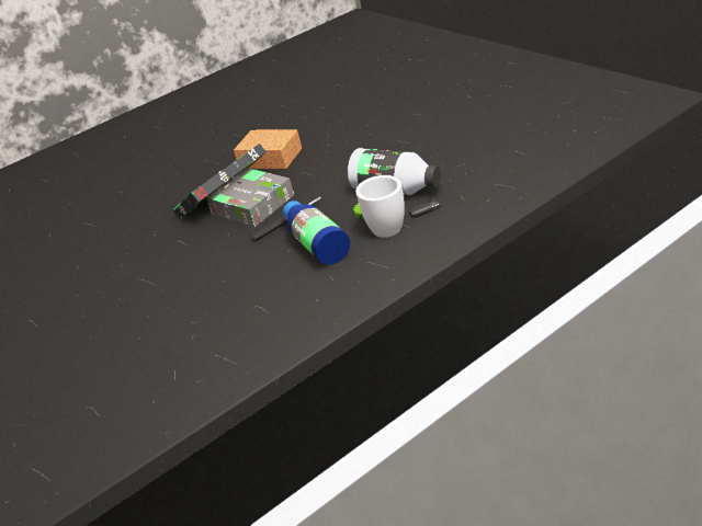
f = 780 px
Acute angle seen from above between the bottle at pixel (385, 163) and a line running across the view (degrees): 28
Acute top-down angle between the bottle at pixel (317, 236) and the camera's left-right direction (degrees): 61
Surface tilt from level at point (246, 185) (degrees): 0
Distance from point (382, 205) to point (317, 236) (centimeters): 10
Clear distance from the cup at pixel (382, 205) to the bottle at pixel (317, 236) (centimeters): 4
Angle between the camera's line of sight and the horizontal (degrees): 35
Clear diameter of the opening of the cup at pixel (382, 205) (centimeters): 5
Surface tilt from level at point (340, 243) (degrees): 90
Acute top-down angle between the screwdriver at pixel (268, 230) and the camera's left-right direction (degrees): 40
